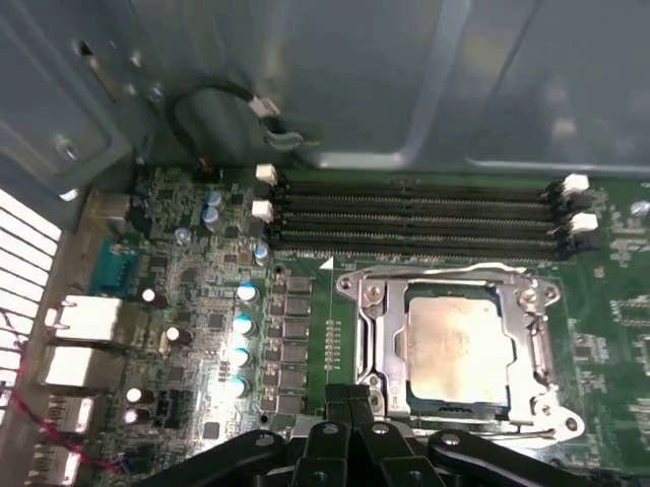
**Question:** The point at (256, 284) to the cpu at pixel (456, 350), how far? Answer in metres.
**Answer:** 0.093

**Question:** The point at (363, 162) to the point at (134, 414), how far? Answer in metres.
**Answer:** 0.156

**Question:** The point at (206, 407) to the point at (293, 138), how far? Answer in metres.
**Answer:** 0.128

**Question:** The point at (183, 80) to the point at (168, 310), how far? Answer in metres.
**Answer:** 0.101

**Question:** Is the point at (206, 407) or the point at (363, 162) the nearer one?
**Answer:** point at (206, 407)

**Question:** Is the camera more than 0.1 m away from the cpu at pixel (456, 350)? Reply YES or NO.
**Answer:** YES

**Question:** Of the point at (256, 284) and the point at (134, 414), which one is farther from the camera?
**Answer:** point at (256, 284)

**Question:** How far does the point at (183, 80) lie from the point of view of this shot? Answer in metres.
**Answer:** 0.162

